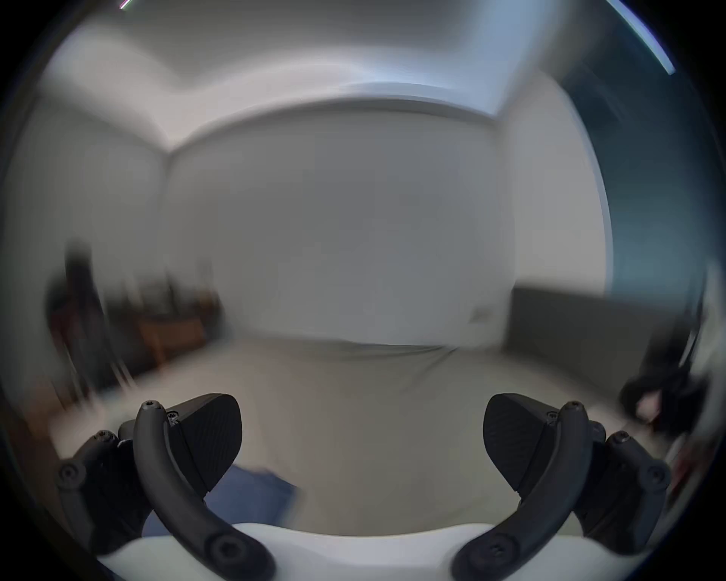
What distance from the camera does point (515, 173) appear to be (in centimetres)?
133.1

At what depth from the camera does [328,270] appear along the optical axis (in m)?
1.438

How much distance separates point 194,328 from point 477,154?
2.442 metres

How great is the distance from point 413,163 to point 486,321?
1.301m

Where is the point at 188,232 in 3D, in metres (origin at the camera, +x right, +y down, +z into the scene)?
(-1.519, -0.516, 1.418)

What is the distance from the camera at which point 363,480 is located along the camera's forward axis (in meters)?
0.378

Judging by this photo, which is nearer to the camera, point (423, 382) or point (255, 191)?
point (423, 382)

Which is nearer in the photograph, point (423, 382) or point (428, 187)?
point (423, 382)

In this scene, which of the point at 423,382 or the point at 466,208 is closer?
the point at 423,382

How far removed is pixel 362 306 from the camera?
1462 mm

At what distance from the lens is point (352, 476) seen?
38.9 cm

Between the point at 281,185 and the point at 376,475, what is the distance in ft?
5.563

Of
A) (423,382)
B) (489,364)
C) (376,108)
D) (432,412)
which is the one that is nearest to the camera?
(432,412)

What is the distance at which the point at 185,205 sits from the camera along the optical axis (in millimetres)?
1396

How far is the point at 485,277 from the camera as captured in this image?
1.431 m

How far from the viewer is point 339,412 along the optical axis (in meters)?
0.648

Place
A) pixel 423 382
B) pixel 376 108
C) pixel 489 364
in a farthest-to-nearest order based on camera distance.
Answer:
pixel 376 108, pixel 489 364, pixel 423 382

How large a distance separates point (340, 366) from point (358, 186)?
1164mm

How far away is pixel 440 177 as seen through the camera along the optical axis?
4.467ft

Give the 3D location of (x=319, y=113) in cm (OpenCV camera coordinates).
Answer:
(-35.4, -143.4, 132.2)

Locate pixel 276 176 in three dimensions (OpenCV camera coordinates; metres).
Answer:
(-0.647, -0.856, 1.376)

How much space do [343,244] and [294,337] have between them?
69.8 centimetres

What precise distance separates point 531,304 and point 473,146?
1294 millimetres
